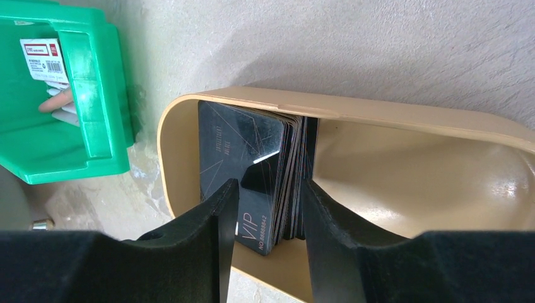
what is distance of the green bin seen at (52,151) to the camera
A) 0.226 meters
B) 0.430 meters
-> A
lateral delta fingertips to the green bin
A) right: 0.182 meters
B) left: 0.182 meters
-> B
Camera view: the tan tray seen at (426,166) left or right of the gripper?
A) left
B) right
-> B
